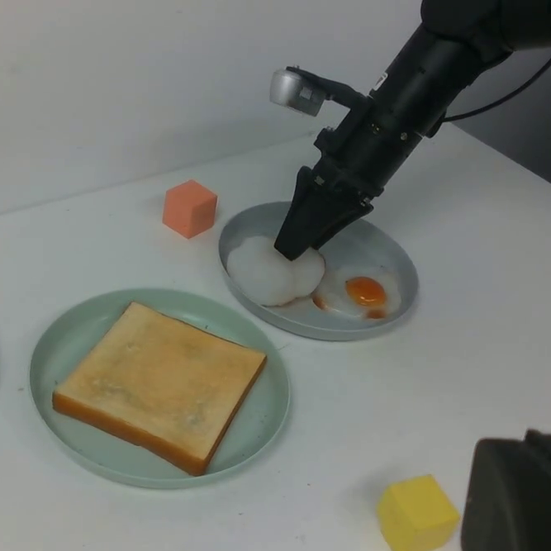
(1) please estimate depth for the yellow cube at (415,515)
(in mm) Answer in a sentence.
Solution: Looking through the camera, the yellow cube at (415,515) is about 473 mm away.
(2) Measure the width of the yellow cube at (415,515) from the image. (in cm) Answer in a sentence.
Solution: A grasp on the yellow cube at (415,515) requires a jaw opening of about 4.9 cm.
